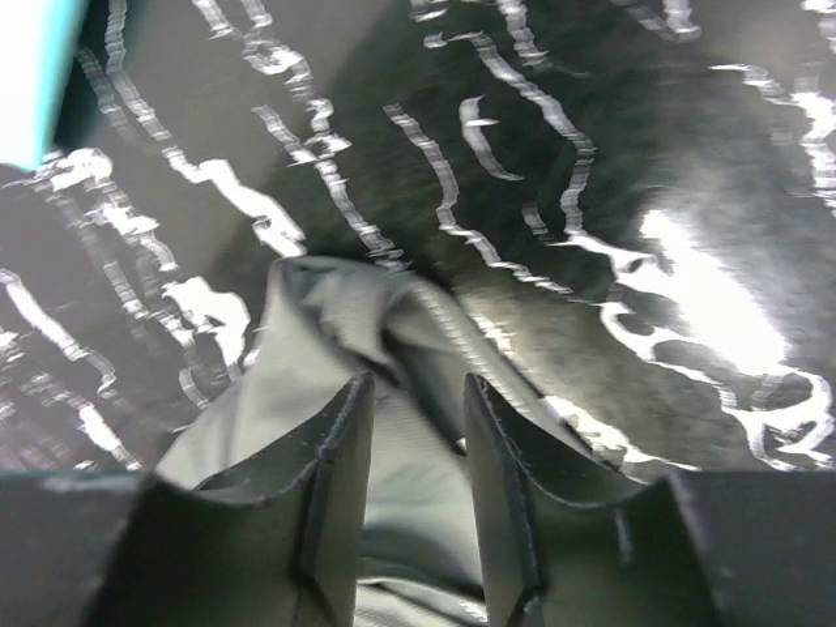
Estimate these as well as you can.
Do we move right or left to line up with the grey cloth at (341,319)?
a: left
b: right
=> a
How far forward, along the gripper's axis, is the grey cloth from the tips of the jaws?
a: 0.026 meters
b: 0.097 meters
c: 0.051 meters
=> a
